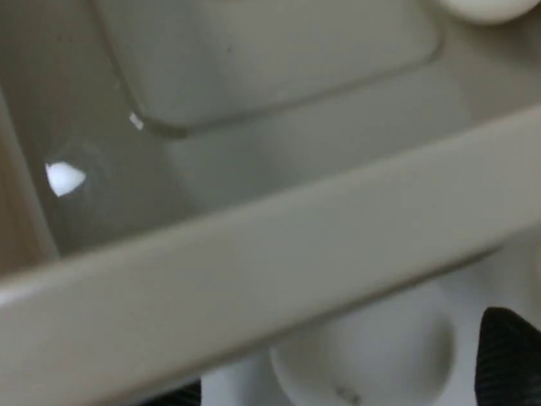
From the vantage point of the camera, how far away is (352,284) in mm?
60

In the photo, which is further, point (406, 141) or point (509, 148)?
point (406, 141)

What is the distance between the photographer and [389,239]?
62 millimetres

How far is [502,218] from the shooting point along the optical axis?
6.5 cm

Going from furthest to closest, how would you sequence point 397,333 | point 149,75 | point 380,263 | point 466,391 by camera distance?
1. point 149,75
2. point 466,391
3. point 397,333
4. point 380,263

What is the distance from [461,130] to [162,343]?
13.9cm

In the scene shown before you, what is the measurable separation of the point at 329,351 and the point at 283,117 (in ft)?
0.254

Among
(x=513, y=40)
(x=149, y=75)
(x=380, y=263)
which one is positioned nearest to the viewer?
(x=380, y=263)

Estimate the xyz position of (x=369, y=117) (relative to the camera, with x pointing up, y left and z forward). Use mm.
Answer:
(25, -29, 170)

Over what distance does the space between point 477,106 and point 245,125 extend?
73mm

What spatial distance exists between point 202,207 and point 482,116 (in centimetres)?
9.0

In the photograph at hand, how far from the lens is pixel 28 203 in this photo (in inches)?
5.81

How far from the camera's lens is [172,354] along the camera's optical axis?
55 mm

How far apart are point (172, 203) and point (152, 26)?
5.6cm

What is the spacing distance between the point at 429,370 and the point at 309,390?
24mm

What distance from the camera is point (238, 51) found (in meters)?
0.174

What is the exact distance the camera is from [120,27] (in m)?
0.172

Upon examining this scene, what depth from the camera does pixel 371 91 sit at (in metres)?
0.174

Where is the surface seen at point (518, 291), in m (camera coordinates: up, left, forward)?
(-0.025, -0.069, 0.158)

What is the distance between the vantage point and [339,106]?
17.0cm

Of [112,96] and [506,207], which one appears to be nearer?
[506,207]

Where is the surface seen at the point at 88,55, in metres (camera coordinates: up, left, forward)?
(0.041, 0.050, 0.167)

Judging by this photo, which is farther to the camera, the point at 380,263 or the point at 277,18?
the point at 277,18
